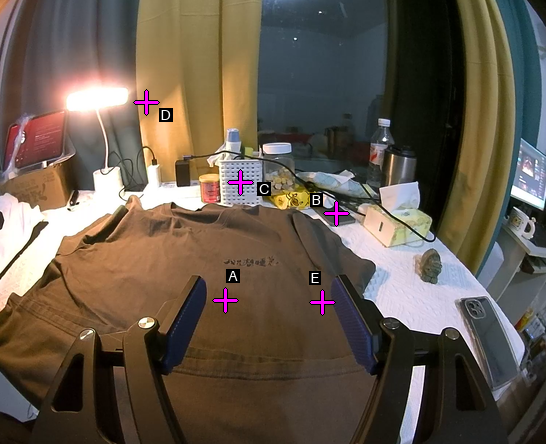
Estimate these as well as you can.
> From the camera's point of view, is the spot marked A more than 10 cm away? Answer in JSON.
{"result": true}
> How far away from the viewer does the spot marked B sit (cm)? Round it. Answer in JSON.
{"result_cm": 48}
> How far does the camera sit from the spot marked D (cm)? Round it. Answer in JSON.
{"result_cm": 45}
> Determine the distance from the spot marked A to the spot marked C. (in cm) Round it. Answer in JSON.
{"result_cm": 28}
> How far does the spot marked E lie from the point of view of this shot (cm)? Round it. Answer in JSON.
{"result_cm": 26}
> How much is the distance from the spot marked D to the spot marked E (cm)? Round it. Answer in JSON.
{"result_cm": 58}
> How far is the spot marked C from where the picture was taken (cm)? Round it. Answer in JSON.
{"result_cm": 48}
